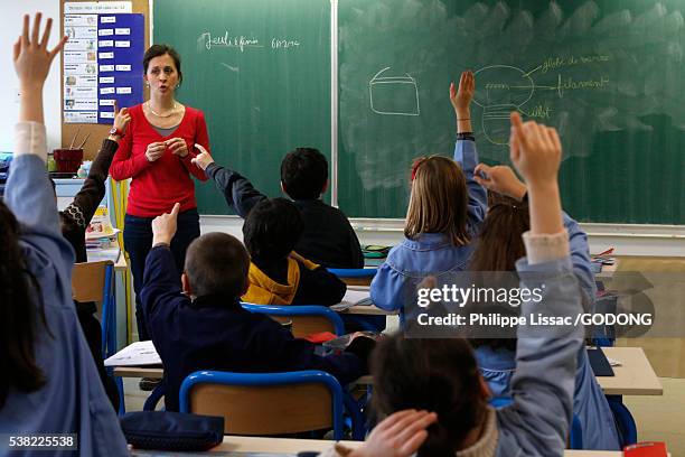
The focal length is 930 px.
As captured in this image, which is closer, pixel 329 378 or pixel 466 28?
pixel 329 378

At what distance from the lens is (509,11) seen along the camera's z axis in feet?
18.6

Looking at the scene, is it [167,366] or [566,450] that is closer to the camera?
[566,450]

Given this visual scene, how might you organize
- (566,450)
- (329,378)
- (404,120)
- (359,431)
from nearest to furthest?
(566,450)
(329,378)
(359,431)
(404,120)

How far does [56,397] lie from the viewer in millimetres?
1539

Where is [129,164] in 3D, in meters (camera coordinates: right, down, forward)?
(-1.09, -0.33, 4.78)

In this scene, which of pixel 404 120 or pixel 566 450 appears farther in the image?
pixel 404 120

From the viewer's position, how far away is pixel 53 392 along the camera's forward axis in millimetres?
1532

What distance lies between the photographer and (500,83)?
5.71 m

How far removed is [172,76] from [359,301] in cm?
178

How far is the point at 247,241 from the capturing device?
3.31 metres

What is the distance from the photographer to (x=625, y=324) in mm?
5590

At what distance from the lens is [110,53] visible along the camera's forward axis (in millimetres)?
6438

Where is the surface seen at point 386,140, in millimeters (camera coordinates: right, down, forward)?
(282, -560, 5934)

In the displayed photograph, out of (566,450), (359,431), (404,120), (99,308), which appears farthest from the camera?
(404,120)

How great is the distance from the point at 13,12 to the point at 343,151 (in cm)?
265

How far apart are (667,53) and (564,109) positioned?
0.67 metres

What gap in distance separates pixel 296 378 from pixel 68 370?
0.87 meters

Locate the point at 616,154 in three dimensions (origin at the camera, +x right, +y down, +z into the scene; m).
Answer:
(1.66, -0.45, 5.63)

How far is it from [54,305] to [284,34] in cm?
468

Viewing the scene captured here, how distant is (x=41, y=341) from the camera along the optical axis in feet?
4.95

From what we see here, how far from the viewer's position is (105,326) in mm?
4449

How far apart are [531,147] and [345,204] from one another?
4717mm
